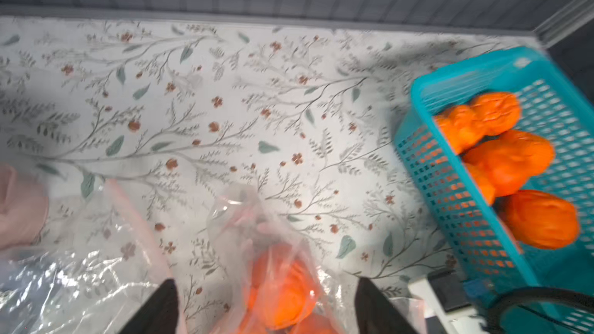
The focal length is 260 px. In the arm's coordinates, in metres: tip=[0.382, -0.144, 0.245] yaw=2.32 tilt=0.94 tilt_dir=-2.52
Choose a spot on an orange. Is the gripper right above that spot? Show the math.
Orange: at (281, 294)
Spot straight below the gripper: (231, 285)
Error right in the image ≈ 0.047 m
Error up in the image ≈ -0.007 m
Image right, in the arm's axes = (cos(yaw), sin(yaw)) = (cos(2.32), sin(2.32)) = (-0.681, 0.732)
Image up, in the arm's axes = (-sin(yaw), cos(yaw)) = (-0.732, -0.681)
Move = error right × image right + error up × image up = 0.047 × (-0.681, 0.732) + (-0.007) × (-0.732, -0.681) = (-0.027, 0.039) m
New position = tip + move = (0.382, -0.144) + (-0.027, 0.039) = (0.355, -0.105) m
Length of the move = √((-0.027)² + 0.039²) = 0.047 m
Lined up (within 0.02 m)? 0.047 ≥ 0.02, so no
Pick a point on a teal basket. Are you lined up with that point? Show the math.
Teal basket: at (457, 216)
Spot straight below the gripper: (231, 285)
Error right in the image ≈ 0.273 m
Error up in the image ≈ 0.071 m
Image right, in the arm's axes = (cos(yaw), sin(yaw)) = (cos(2.32), sin(2.32)) = (-0.681, 0.732)
Image up, in the arm's axes = (-sin(yaw), cos(yaw)) = (-0.732, -0.681)
Move = error right × image right + error up × image up = 0.273 × (-0.681, 0.732) + 0.071 × (-0.732, -0.681) = (-0.238, 0.151) m
New position = tip + move = (0.382, -0.144) + (-0.238, 0.151) = (0.144, 0.007) m
Length of the move = √((-0.238)² + 0.151²) = 0.282 m
Lined up (within 0.02 m)? 0.282 ≥ 0.02, so no
